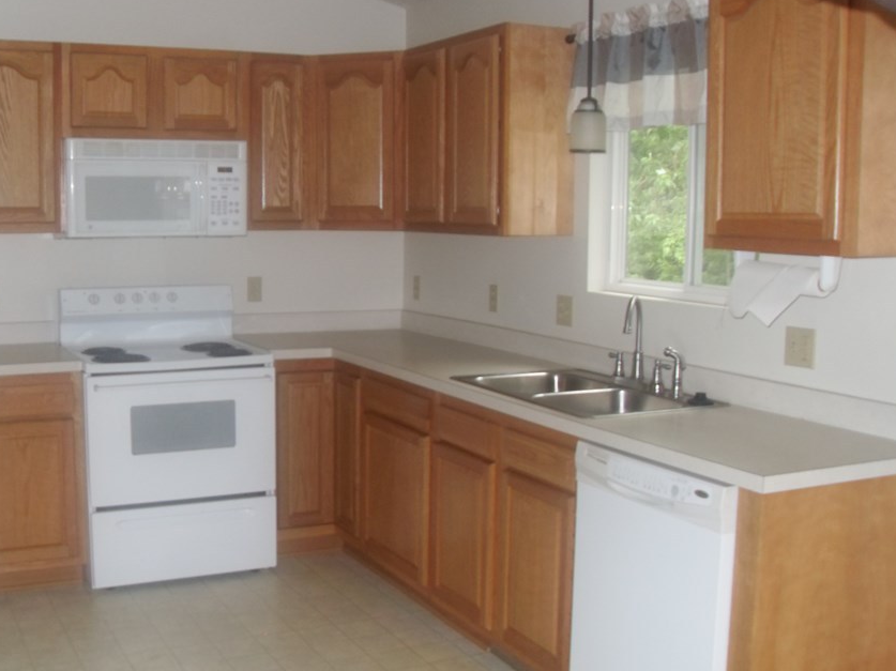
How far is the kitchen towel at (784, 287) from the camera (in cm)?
280.8
